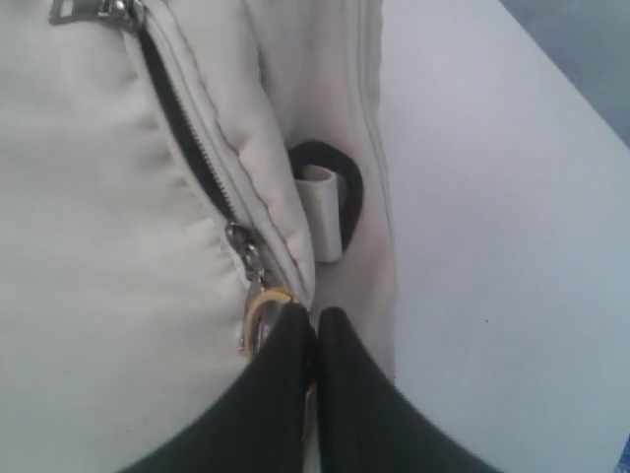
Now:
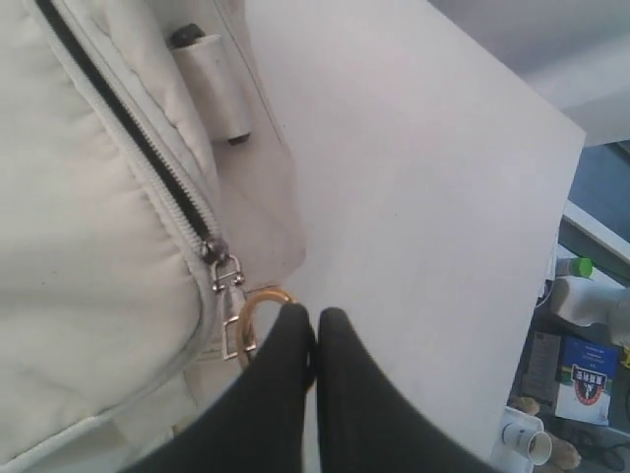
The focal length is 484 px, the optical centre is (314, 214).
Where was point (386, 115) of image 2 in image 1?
[503, 191]
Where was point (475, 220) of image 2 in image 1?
[589, 332]
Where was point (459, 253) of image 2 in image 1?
[564, 373]
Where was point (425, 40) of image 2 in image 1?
[561, 105]
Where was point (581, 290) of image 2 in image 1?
out of view
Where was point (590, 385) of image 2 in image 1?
out of view
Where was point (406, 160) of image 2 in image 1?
[518, 249]
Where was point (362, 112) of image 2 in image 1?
[476, 184]
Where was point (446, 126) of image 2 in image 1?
[570, 212]
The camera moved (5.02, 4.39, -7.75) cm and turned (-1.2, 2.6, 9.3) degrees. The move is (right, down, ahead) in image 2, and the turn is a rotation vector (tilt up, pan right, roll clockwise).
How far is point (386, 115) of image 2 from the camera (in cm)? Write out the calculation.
Same point in image 1: (503, 191)
Lens distortion: small
Without the rotation = (503, 191) rotated by (1.2, -2.6, -9.3) degrees = (472, 153)
Parallax in x = 472 − 386 = 86 px
Pixels from centre = 472 − 314 = 158 px
Depth = (focal length × move right − pixels from centre × move ahead) ÷ parallax = (484 × 5.02 − 158 × (-7.75)) ÷ 86 = (2429.68 − (-1224.5)) ÷ 86 = 3654.18 ÷ 86 = 42.5 cm
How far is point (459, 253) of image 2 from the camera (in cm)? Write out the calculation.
Same point in image 1: (564, 373)
Lens distortion: small
Without the rotation = (564, 373) rotated by (1.2, -2.6, -9.3) degrees = (556, 319)
Parallax in x = 556 − 459 = 97 px
Pixels from centre = 556 − 314 = 242 px
Depth = (focal length × move right − pixels from centre × move ahead) ÷ parallax = (484 × 5.02 − 242 × (-7.75)) ÷ 97 = (2429.68 − (-1875.5)) ÷ 97 = 4305.18 ÷ 97 = 44.4 cm
